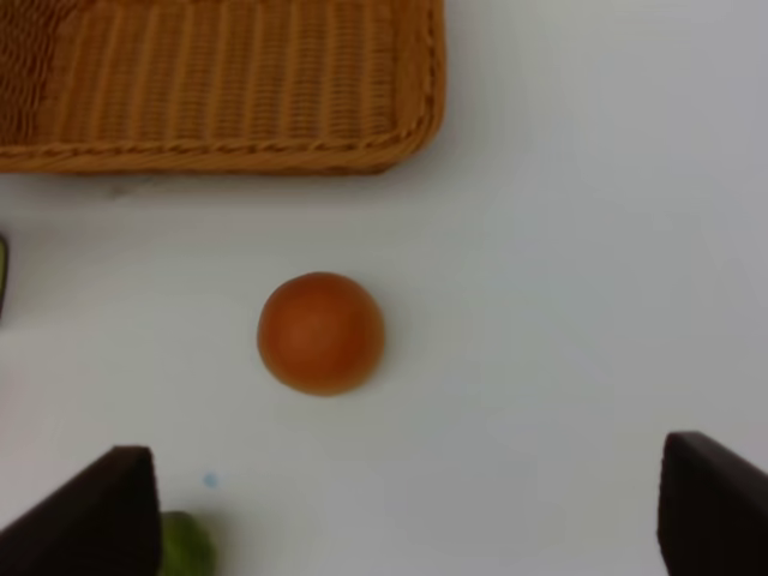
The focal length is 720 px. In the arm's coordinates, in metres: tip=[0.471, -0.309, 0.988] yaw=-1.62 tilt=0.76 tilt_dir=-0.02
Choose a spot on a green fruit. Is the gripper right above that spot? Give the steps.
Green fruit: pixel (186, 545)
Where the gripper would land: (409, 543)
Error right in the image ≈ -0.105 m
Error up in the image ≈ 0.000 m
Image right, in the arm's axes = (cos(yaw), sin(yaw)) = (cos(-1.62), sin(-1.62)) = (-0.049, -0.999)
Image up, in the arm's axes = (-sin(yaw), cos(yaw)) = (0.999, -0.049)
Move = error right × image right + error up × image up = -0.105 × (-0.049, -0.999) + 0.000 × (0.999, -0.049) = (0.005, 0.105) m
Goal = tip + move = (0.471, -0.309) + (0.005, 0.105) = (0.476, -0.204) m
Distance to move = √(0.005² + 0.105²) = 0.105 m
Lined up (within 0.02 m)? 0.105 ≥ 0.02, so no
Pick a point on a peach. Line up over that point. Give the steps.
Peach: pixel (321, 334)
Where the gripper would land: (409, 543)
Error right in the image ≈ -0.042 m
Error up in the image ≈ 0.095 m
Image right, in the arm's axes = (cos(yaw), sin(yaw)) = (cos(-1.62), sin(-1.62)) = (-0.049, -0.999)
Image up, in the arm's axes = (-sin(yaw), cos(yaw)) = (0.999, -0.049)
Move = error right × image right + error up × image up = -0.042 × (-0.049, -0.999) + 0.095 × (0.999, -0.049) = (0.097, 0.037) m
Goal = tip + move = (0.471, -0.309) + (0.097, 0.037) = (0.568, -0.272) m
Distance to move = √(0.097² + 0.037²) = 0.104 m
Lined up before moving (within 0.02 m)? 0.104 ≥ 0.02, so no
